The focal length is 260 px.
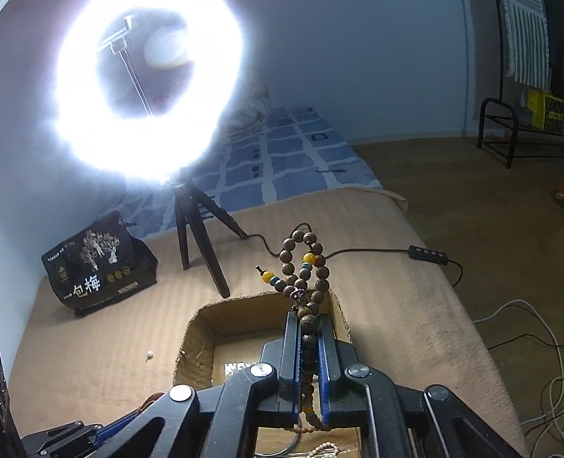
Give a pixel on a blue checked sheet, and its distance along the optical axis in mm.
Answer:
[284, 156], 822 mm

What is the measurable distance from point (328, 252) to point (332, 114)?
4.521 feet

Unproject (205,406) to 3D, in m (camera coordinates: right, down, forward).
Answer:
(-0.024, 0.052, 0.063)

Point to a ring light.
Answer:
(145, 80)

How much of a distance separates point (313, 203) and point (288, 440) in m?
0.432

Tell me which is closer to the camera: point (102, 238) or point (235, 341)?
point (235, 341)

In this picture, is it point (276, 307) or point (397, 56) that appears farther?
point (397, 56)

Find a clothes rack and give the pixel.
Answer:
[555, 42]

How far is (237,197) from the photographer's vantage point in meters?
0.659

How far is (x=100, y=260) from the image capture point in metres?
0.397

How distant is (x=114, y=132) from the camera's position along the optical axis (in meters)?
0.285

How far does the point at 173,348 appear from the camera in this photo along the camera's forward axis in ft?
1.061

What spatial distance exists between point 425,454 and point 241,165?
2.805 ft

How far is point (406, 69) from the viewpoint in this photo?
4.316 ft

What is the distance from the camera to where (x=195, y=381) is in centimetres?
24.1

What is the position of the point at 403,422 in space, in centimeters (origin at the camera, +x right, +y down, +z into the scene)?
(3.0, 4.9, 4.7)

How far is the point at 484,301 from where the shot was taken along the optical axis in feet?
1.905

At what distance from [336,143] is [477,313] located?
0.705 meters

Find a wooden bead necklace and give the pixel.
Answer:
(306, 270)

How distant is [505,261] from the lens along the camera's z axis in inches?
25.88
